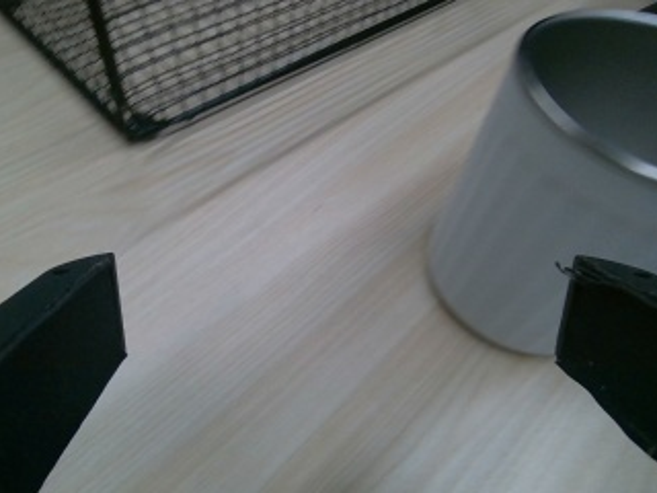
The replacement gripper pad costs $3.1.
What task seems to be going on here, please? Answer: Possibly reaching for a grey cup-like container
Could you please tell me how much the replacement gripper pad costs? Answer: $3.1
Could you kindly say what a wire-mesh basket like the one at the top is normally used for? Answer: Holding or storing items
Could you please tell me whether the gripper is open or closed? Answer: The gripper is open.
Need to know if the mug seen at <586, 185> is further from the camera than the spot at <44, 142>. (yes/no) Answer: no
